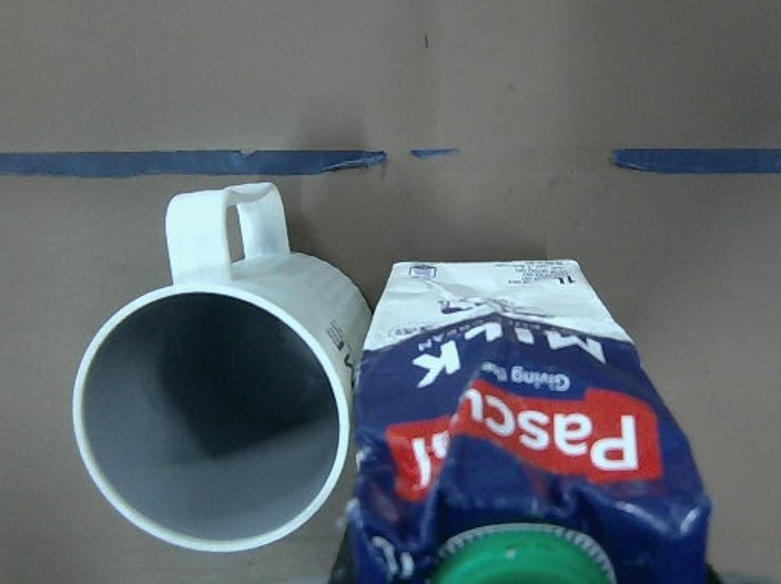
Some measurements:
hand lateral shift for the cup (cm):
11.2 to the left
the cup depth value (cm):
28.8
